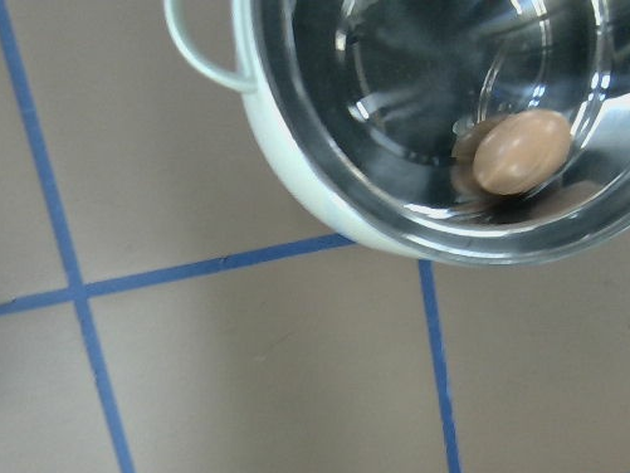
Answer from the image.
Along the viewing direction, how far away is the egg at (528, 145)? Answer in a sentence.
I'd say 32.7 centimetres.
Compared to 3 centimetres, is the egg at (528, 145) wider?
yes
